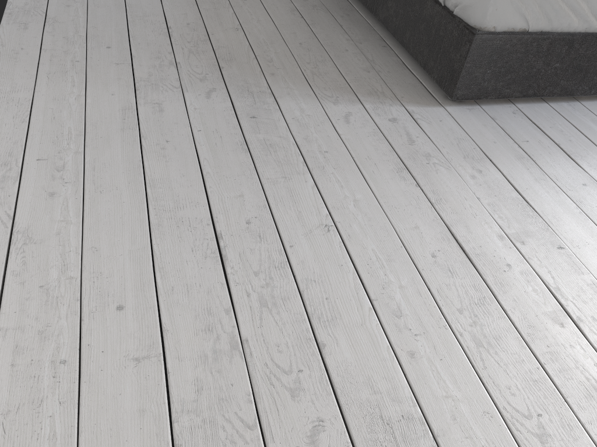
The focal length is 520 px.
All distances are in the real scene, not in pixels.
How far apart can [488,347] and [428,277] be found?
24cm

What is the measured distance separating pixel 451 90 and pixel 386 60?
42cm

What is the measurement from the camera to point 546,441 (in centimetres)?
110

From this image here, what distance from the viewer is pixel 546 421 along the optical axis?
1.14 meters

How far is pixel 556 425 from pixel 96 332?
1039mm

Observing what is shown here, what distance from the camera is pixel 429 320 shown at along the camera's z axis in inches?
51.3

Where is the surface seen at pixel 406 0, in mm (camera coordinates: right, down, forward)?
(495, -1020, 2379)

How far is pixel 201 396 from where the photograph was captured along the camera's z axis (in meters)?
1.08

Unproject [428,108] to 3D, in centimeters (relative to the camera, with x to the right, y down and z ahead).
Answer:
(53, -46, 211)

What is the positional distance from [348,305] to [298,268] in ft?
0.57

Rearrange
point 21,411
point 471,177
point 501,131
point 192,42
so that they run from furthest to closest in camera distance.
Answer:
point 192,42, point 501,131, point 471,177, point 21,411

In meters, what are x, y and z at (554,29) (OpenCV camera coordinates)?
(1.01, -0.76, 2.03)

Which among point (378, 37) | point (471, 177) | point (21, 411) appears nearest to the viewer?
point (21, 411)

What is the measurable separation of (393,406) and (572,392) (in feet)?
1.43

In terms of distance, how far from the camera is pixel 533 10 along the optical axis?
1931 mm

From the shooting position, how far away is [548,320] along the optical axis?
1.35 metres

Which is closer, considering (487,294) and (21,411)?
(21,411)

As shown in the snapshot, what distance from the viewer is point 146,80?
6.59 ft

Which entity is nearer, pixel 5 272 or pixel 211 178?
pixel 5 272

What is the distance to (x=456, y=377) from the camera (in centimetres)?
119

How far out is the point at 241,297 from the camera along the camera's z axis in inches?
50.6

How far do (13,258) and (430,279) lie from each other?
1079 millimetres

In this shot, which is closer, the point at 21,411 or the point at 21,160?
the point at 21,411
